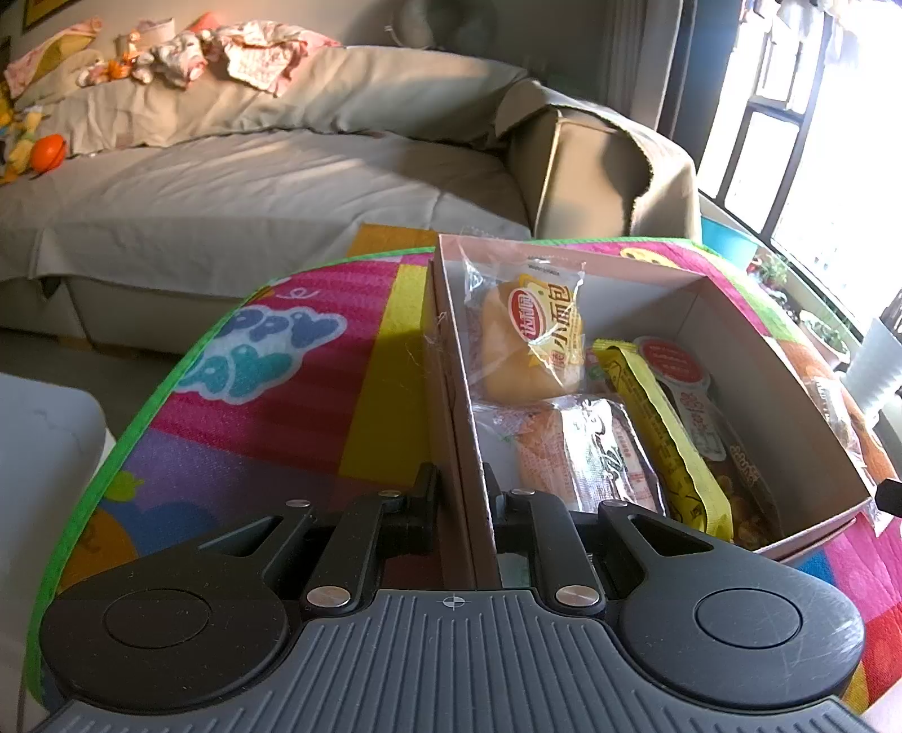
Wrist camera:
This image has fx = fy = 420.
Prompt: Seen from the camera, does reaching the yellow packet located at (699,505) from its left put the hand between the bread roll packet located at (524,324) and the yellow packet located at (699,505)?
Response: Yes

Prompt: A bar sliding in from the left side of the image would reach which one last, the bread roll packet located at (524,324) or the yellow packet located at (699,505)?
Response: The yellow packet

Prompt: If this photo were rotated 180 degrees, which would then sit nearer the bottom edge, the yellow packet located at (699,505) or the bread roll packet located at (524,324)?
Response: The bread roll packet

